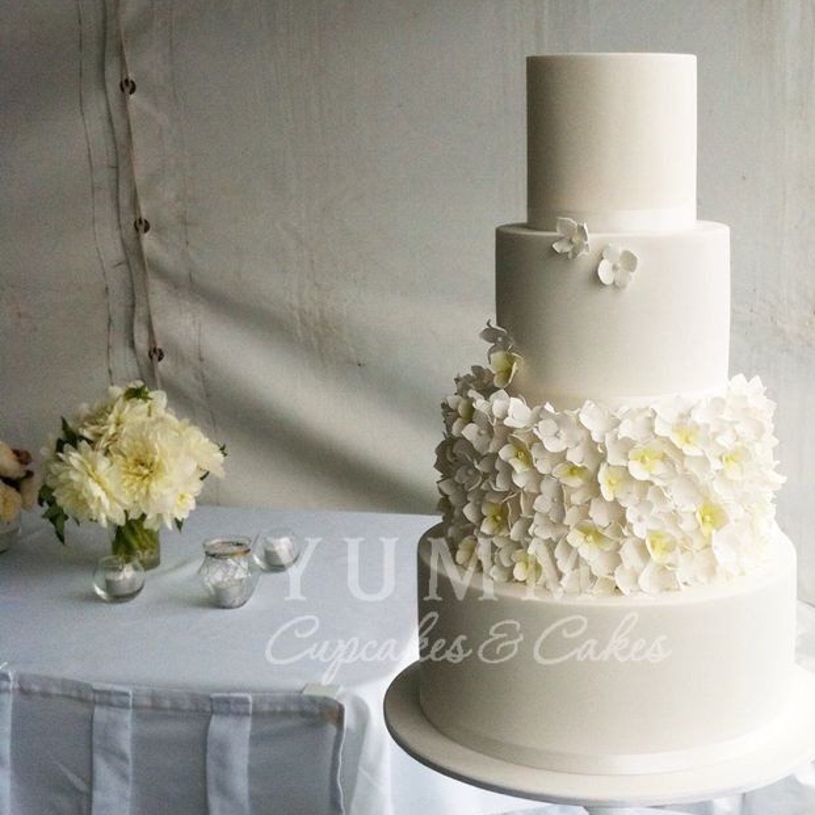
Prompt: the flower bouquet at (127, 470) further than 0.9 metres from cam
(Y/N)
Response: Y

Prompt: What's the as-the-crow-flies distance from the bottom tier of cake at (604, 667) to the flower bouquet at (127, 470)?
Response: about 0.83 metres

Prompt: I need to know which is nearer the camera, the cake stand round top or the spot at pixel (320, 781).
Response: the cake stand round top

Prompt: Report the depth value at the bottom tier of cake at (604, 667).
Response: about 1.30 metres

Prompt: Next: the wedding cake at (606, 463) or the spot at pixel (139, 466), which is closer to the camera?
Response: the wedding cake at (606, 463)

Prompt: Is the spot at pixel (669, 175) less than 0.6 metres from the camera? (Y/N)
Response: N

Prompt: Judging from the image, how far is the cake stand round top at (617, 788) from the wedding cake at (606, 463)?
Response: about 0.21 metres

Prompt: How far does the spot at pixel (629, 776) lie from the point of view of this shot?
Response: about 1.31 metres

